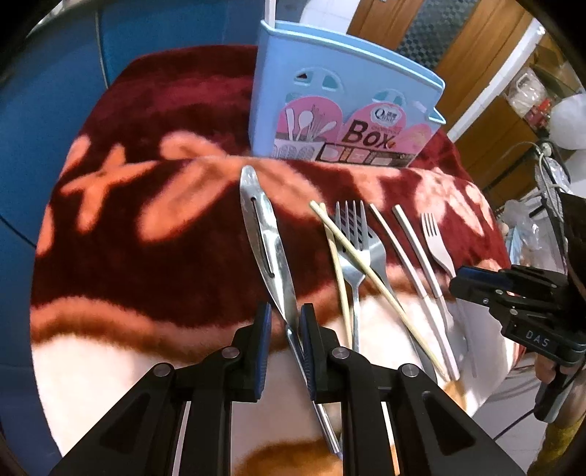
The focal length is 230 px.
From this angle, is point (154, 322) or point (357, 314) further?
point (357, 314)

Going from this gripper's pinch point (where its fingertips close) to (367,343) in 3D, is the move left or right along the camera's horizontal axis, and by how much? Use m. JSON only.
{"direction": "right", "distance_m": 0.053}

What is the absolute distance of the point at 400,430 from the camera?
0.153 ft

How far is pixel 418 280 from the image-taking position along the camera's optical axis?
0.157 meters

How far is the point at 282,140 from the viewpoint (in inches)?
6.56

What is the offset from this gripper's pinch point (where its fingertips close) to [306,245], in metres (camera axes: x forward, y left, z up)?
(0.022, -0.012, 0.038)

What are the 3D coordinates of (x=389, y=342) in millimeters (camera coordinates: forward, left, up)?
(139, -72, -65)

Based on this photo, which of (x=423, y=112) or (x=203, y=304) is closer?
(x=203, y=304)

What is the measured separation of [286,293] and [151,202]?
0.373ft

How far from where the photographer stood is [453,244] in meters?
0.193

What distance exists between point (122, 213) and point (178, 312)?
85mm

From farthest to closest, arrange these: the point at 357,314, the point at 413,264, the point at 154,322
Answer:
the point at 413,264
the point at 357,314
the point at 154,322

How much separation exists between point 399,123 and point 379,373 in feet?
0.621

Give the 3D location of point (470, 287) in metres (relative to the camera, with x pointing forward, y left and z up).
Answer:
(0.139, -0.150, -0.031)

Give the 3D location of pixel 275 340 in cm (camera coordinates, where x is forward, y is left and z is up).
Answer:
(12.5, 0.7, -5.3)

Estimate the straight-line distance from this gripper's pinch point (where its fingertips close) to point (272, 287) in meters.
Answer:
0.016

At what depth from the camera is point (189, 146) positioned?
0.606 feet

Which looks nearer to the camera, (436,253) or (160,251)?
(160,251)

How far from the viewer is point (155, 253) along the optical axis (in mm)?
127

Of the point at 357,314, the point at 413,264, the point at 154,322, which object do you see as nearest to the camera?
the point at 154,322

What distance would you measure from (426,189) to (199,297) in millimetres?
247

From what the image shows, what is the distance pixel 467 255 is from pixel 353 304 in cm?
16.9

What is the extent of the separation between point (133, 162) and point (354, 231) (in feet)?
0.671

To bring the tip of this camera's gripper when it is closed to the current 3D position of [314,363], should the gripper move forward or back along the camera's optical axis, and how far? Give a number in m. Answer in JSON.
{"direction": "back", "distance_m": 0.057}

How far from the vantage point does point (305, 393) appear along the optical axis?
0.116m

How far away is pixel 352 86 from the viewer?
12.2 cm

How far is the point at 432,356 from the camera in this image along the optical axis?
0.138m
